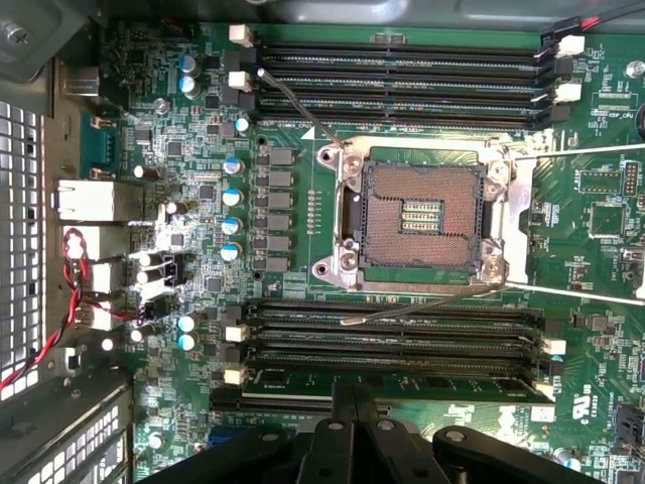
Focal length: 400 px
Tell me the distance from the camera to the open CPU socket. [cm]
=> It's about 19.4 cm away.
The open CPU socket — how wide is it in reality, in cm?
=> I'd estimate 8.6 cm.
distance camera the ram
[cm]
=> 18.2 cm, roughly.
